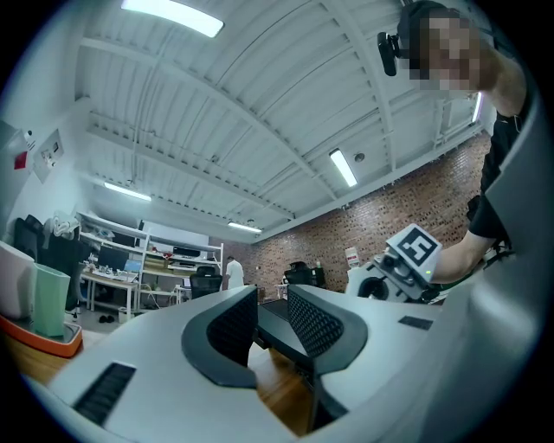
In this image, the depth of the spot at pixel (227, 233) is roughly 4.8 metres.
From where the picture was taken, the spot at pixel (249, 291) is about 0.1 metres away.
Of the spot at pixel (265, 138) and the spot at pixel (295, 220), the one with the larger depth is the spot at pixel (295, 220).
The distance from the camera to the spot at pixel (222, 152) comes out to 2.2 metres.
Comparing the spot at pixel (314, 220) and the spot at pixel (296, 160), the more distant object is the spot at pixel (314, 220).
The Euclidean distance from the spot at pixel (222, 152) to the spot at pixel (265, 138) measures 0.8 metres.
